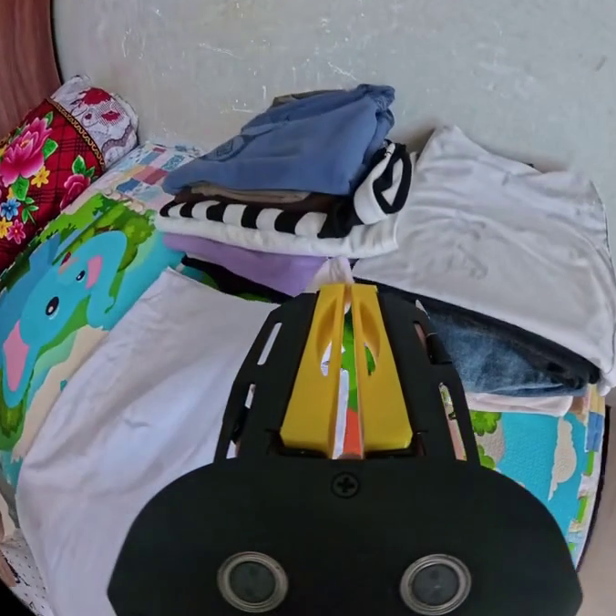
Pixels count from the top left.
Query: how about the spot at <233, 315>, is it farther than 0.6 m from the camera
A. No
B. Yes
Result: A
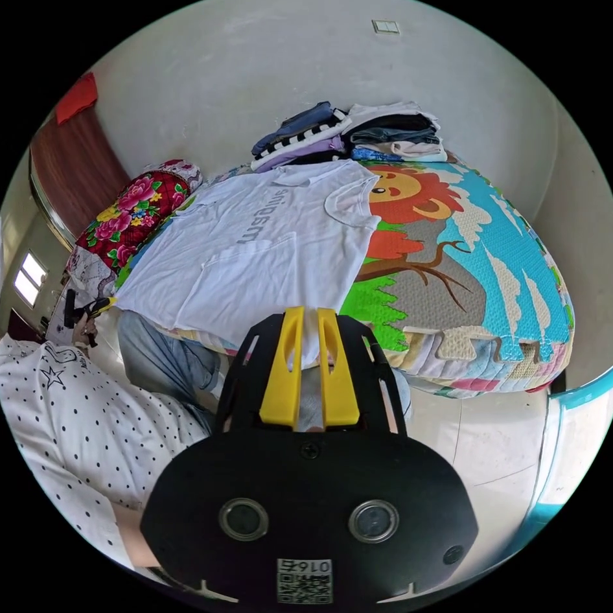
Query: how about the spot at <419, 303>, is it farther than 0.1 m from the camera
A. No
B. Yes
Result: B
